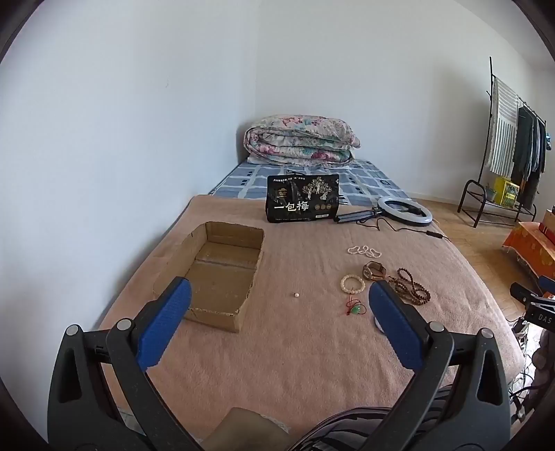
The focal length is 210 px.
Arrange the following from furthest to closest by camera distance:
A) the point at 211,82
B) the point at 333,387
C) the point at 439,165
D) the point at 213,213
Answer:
the point at 439,165
the point at 211,82
the point at 213,213
the point at 333,387

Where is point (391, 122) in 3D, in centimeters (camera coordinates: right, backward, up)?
(100.1, -155.5, 85.1)

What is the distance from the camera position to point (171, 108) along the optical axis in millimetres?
542

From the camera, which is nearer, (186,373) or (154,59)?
(186,373)

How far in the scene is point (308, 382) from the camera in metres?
0.253

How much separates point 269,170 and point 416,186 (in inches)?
60.27

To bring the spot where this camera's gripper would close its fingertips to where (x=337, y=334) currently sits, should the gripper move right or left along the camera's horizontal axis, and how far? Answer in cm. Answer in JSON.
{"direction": "right", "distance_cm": 10.6}

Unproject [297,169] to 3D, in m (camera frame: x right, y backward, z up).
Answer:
(0.116, -1.285, 0.305)

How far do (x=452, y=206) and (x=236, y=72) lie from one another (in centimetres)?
237.3

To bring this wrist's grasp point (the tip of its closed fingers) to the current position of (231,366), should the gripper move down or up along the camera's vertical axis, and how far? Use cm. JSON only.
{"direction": "down", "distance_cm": 19.9}

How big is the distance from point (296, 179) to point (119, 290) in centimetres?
58.2

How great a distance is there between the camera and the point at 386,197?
0.871m

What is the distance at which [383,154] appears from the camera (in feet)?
5.575

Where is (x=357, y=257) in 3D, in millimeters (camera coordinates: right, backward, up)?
(208, -532, -101)

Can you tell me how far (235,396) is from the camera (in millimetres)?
228

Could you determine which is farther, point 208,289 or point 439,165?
point 439,165

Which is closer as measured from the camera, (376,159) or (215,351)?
(215,351)

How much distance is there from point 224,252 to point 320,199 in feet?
1.135

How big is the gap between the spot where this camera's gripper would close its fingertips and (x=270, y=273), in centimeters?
35.5

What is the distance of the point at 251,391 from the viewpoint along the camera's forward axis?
0.780 ft

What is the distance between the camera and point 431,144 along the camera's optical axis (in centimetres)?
157.8

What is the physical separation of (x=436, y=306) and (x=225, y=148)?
3.741 feet

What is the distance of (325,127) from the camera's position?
121.1 cm

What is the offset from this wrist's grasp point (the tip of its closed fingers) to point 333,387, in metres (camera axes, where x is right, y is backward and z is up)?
(0.084, -0.112, -0.221)

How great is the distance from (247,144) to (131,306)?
1.140m

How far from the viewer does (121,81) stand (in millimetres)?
303

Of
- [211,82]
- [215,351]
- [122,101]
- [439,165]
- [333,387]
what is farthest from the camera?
[439,165]
